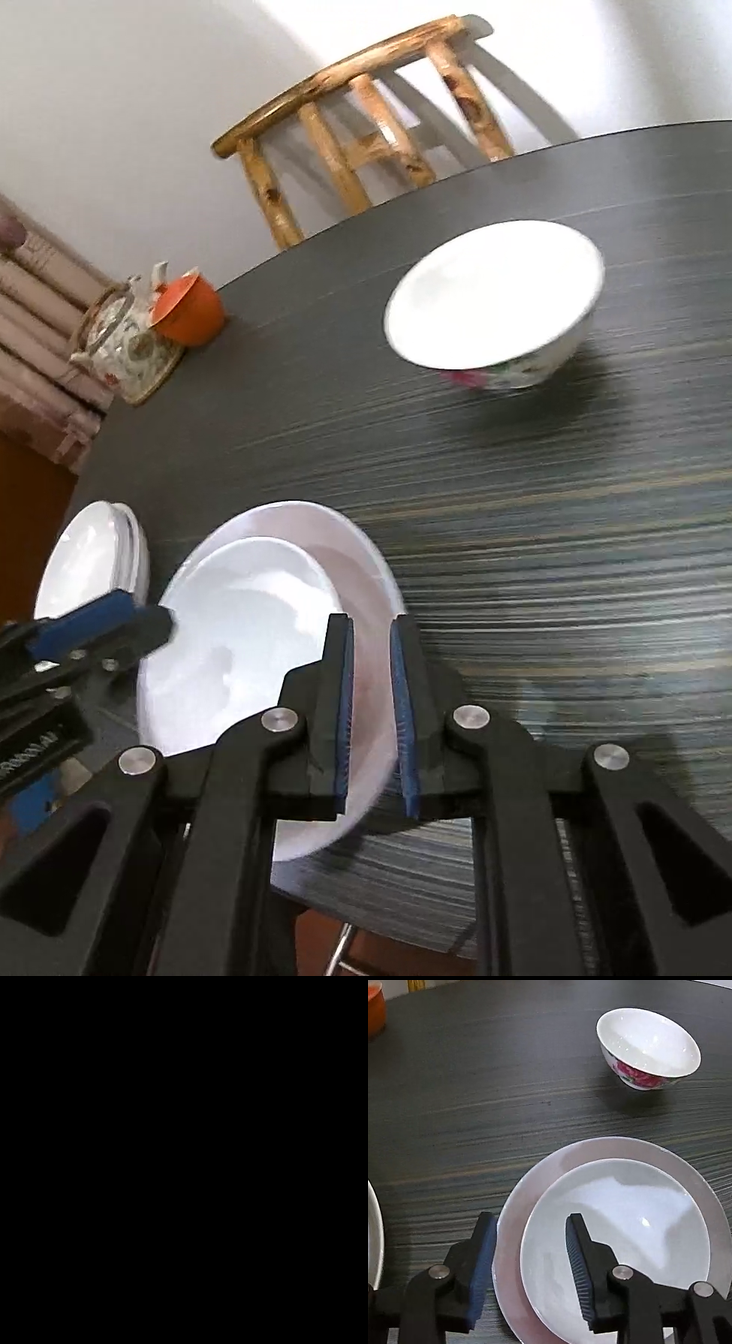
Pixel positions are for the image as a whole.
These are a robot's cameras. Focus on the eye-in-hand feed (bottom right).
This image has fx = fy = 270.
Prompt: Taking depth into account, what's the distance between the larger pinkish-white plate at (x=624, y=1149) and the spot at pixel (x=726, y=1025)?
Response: 38.6 cm.

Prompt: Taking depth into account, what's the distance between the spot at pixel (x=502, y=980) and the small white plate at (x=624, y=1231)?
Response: 42.8 cm.

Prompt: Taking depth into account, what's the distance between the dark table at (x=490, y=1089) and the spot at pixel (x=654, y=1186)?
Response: 18.3 cm.

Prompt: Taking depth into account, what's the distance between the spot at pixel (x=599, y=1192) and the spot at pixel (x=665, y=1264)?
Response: 6.2 cm.

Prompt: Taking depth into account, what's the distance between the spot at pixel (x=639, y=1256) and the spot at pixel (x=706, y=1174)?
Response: 12.4 cm.

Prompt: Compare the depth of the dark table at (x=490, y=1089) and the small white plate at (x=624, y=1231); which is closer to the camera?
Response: The small white plate.

